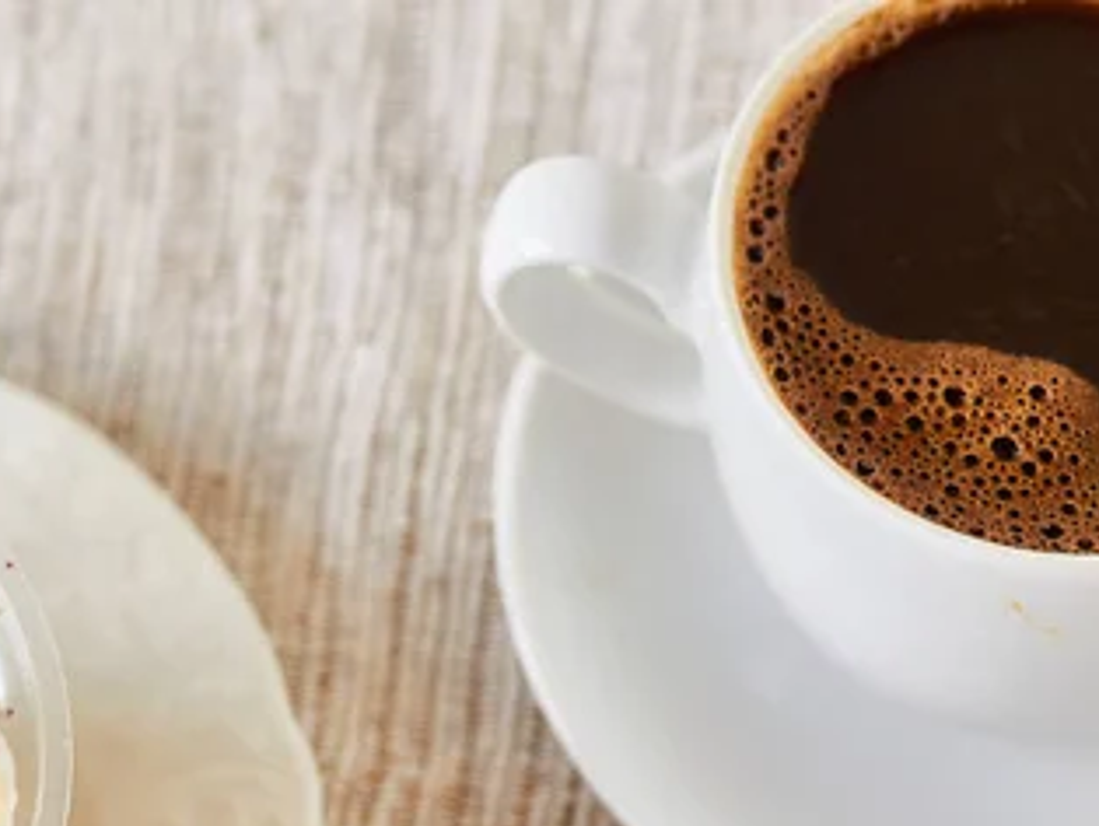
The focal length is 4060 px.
Query: Let me know the depth of the cup handle. I need it in inches.
Result: approx. 16.2 inches
Query: open gripper how much for the cup handle, in inches?
Result: approx. 0.8 inches
